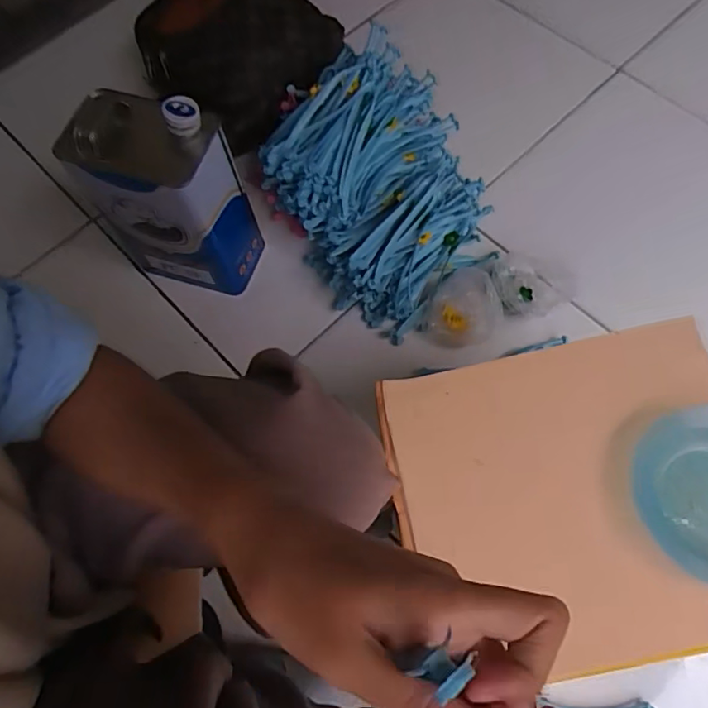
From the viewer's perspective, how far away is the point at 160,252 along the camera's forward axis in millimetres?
717

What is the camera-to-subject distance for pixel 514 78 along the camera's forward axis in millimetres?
967

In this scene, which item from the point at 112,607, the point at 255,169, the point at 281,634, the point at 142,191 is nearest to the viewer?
the point at 281,634

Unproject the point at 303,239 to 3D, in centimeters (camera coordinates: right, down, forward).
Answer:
(-7.3, -16.5, 79.4)

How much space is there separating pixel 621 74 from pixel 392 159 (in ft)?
1.455

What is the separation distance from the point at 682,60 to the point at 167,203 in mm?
984

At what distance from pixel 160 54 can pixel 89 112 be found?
0.233 meters

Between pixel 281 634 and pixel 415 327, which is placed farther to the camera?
pixel 415 327

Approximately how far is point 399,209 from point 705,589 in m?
0.507

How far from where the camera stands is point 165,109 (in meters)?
0.557

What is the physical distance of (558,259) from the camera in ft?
3.078

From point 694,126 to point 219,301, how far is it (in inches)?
30.87

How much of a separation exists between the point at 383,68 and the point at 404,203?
6.46 inches

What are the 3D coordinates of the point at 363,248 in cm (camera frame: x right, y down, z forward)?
(1.2, -13.3, 69.3)

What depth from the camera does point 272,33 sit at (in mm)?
774

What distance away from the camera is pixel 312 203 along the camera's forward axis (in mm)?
716

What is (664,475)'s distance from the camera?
42.8 cm

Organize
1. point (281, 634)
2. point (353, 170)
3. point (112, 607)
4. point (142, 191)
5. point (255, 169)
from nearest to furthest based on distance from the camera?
point (281, 634) < point (112, 607) < point (142, 191) < point (353, 170) < point (255, 169)

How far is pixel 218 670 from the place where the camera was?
0.327m

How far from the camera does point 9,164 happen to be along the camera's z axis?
846 mm

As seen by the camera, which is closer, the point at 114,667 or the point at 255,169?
the point at 114,667

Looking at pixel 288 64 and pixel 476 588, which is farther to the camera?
pixel 288 64

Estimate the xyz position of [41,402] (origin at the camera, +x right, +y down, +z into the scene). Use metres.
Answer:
(-0.164, 0.025, 0.289)
